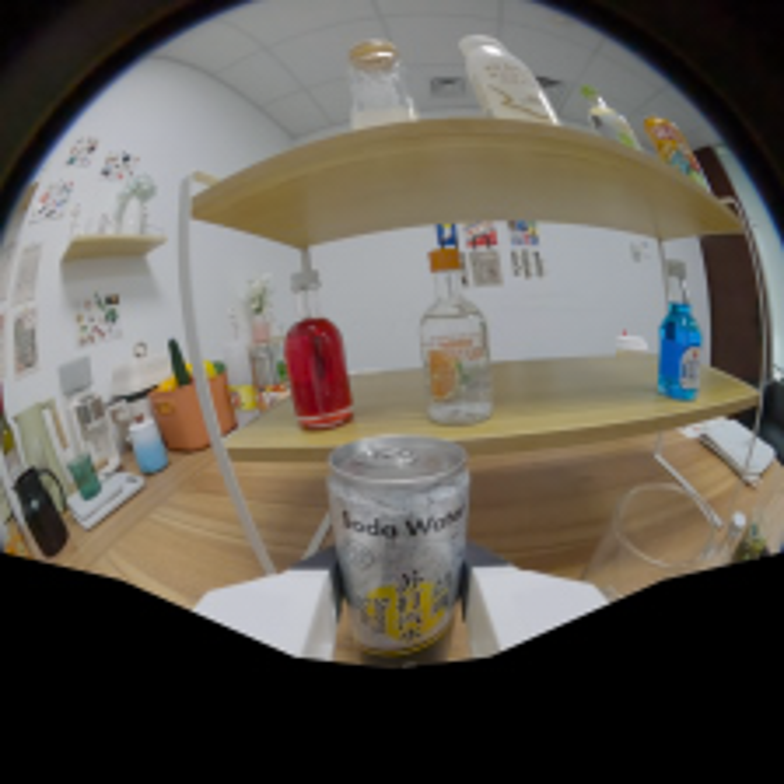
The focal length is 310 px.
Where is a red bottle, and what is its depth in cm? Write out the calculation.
Location: (313, 344)
Opposite edges: (288, 354), (340, 346)
Apparent size = √((340 − 288)² + (354 − 346)²) = 53 px
True size ≈ 3.2 cm
Depth = focal length × true size ÷ apparent size = 310 × 3.2 ÷ 53 = 18.7 cm
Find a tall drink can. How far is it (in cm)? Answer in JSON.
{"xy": [397, 505], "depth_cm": 8.3}
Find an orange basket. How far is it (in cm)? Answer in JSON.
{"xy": [176, 411], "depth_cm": 53.8}
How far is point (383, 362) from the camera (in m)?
2.040
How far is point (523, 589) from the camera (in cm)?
7.2
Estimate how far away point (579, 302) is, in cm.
170.8
